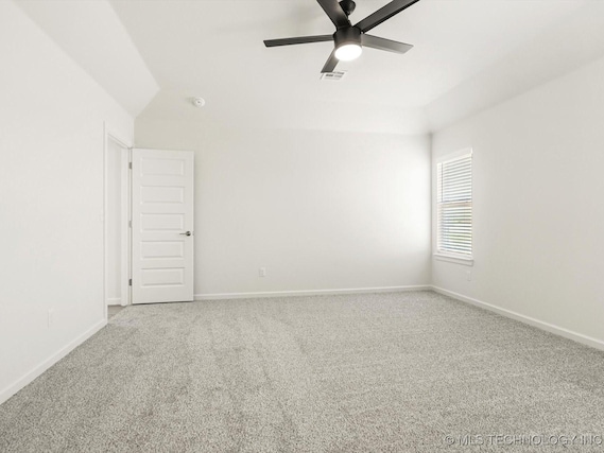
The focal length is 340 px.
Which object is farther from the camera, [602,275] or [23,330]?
[602,275]

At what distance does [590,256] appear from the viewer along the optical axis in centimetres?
300

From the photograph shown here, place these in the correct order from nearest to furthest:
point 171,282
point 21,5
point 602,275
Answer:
point 21,5 → point 602,275 → point 171,282

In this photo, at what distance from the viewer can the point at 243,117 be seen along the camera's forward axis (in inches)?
184

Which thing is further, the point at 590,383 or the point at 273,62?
the point at 273,62

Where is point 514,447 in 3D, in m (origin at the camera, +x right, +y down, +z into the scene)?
(1.02, 1.07, 1.64)

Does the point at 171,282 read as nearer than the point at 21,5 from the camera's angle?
No

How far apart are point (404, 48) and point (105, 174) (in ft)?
10.2

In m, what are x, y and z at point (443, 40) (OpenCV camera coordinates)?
(1.28, -1.68, 3.07)

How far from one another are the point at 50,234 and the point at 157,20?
189 centimetres

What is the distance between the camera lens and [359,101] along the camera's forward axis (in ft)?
15.0

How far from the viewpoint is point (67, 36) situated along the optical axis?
256 cm

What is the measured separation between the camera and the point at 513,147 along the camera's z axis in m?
3.79

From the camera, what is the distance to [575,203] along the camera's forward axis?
311 centimetres

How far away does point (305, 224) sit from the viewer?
5.04 m

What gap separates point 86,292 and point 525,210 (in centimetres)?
453

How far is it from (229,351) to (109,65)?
9.36 ft

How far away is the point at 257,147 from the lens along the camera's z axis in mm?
4893

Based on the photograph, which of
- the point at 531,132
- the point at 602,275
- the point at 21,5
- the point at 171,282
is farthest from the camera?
the point at 171,282

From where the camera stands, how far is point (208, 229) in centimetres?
476

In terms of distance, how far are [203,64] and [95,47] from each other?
0.99m

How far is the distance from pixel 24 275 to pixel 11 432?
0.97 meters

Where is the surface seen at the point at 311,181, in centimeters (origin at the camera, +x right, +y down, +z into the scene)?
(14, -67, 505)
